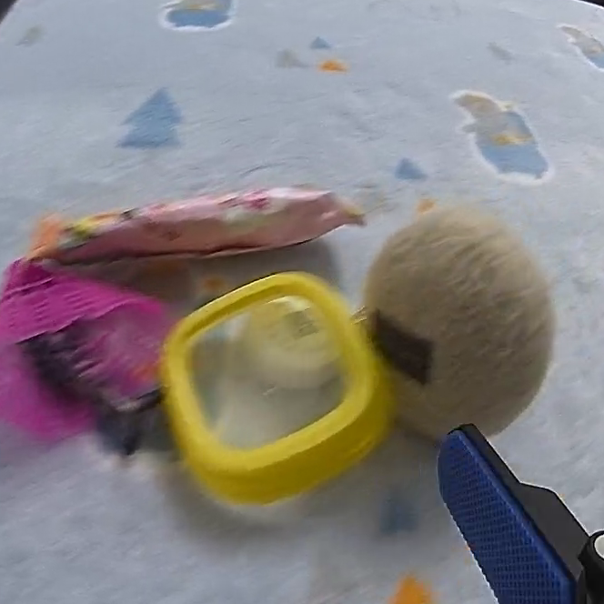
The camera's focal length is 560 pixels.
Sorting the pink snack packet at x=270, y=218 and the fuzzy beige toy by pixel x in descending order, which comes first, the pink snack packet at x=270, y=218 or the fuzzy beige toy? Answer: the fuzzy beige toy
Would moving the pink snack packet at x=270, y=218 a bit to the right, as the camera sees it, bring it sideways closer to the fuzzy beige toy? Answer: yes
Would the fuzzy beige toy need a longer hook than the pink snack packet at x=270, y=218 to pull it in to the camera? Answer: no
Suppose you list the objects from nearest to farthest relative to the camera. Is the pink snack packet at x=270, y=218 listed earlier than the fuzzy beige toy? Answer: no
